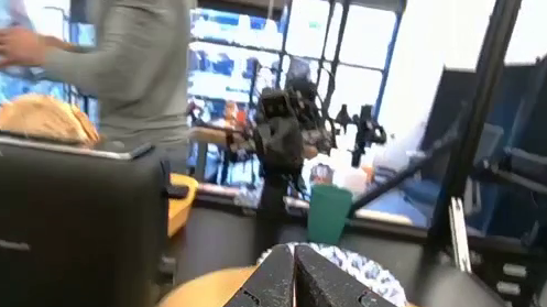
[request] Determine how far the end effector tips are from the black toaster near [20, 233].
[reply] 0.274 m.
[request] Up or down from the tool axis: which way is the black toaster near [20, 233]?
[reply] Down.
